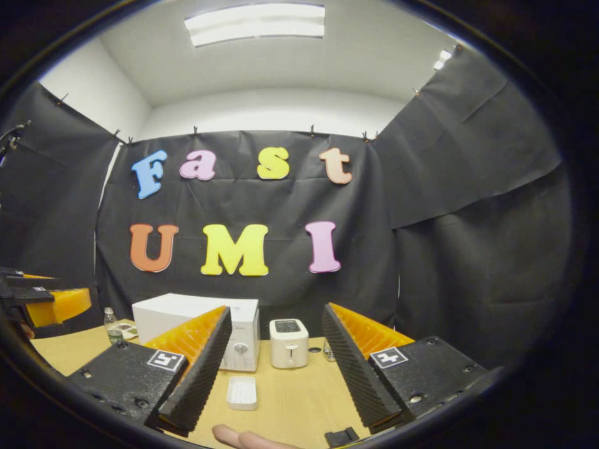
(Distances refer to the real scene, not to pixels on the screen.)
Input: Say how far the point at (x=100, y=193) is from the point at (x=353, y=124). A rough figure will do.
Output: My estimate is 221cm.
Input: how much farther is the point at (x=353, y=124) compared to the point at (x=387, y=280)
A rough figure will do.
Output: 70cm, approximately.
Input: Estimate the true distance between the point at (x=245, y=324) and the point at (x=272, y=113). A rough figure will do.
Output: That's roughly 193cm.
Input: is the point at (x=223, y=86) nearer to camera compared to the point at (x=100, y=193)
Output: Nope
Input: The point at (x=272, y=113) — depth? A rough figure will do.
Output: Maybe 165cm.
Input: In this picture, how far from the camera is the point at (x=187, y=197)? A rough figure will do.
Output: It's 102cm away.
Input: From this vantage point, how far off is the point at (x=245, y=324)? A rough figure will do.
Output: Around 50cm.
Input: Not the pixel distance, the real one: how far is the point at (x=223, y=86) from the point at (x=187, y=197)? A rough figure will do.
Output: Roughly 184cm in a straight line.
